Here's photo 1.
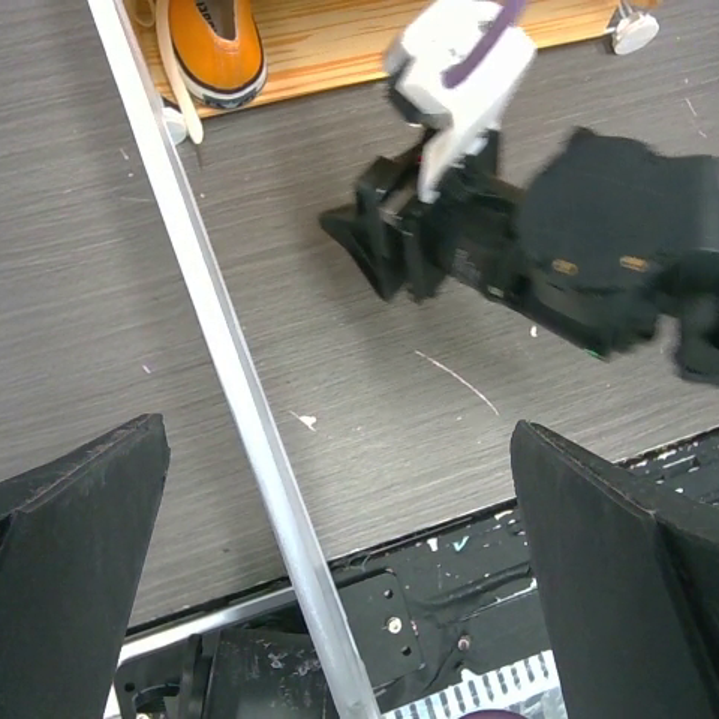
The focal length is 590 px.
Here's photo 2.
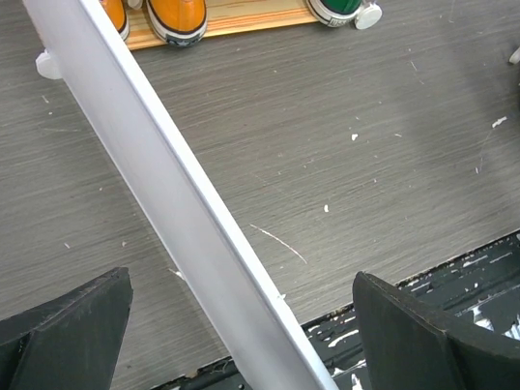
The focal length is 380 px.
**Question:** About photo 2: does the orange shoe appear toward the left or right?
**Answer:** Left

